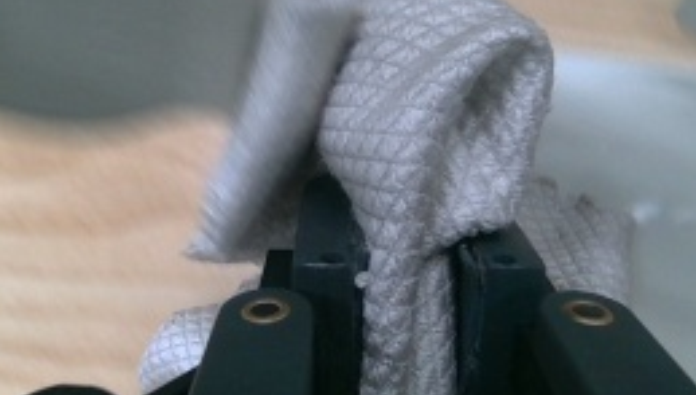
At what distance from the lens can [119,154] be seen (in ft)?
0.496

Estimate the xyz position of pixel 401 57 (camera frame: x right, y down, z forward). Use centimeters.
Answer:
(0.8, -2.1, 8.7)

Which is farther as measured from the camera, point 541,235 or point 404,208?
point 541,235

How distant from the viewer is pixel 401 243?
0.272ft

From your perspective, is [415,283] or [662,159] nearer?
[415,283]

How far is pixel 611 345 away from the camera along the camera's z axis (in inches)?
2.62

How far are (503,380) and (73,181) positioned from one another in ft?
0.389

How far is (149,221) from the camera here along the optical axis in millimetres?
143

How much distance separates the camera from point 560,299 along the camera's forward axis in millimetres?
76

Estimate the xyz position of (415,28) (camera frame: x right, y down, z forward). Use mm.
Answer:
(10, -25, 88)

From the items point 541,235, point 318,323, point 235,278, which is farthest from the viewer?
point 235,278

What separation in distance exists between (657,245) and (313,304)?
9.3cm

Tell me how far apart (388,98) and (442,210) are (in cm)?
1.8

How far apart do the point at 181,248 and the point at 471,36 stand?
8.7 centimetres

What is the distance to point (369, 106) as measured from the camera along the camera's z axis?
0.088 metres

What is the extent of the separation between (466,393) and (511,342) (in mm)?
10

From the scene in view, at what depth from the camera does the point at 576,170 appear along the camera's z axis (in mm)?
142

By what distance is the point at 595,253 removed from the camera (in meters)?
0.111

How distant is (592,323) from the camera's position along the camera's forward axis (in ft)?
0.233

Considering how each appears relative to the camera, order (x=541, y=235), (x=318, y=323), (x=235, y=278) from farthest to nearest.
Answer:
(x=235, y=278)
(x=541, y=235)
(x=318, y=323)

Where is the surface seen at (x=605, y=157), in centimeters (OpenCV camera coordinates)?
(6.3, -1.0, 14.3)

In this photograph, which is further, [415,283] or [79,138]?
[79,138]

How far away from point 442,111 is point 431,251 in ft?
0.067
